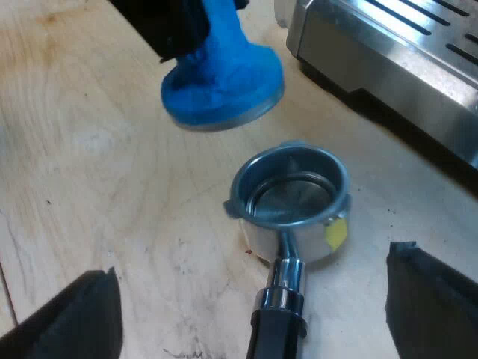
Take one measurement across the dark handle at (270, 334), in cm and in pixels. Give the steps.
Real span ≈ 2.2 cm
Edges: (252, 332), (301, 339)
Span in the image = √((301 - 252)² + (339 - 332)²) = 49 px
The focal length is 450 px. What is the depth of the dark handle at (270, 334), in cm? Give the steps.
Depth = focal length × real span / span in the image = 450 × 2.2 / 49 = 20.2 cm
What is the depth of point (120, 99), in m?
0.349
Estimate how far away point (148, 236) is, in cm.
26.5
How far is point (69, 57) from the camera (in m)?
0.392
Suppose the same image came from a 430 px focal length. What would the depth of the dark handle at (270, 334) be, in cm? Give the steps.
Depth = focal length × real span / span in the image = 430 × 2.2 / 49 = 19.3 cm
